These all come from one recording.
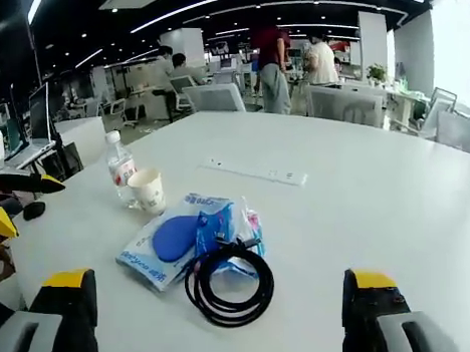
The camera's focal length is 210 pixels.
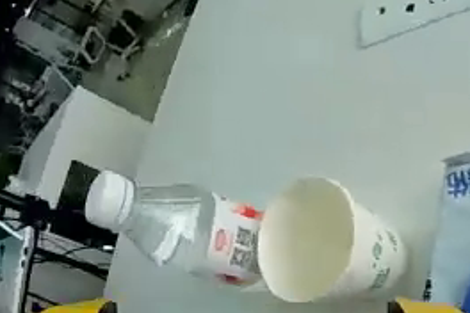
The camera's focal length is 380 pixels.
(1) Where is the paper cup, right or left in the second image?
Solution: right
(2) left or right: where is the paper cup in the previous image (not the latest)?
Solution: left
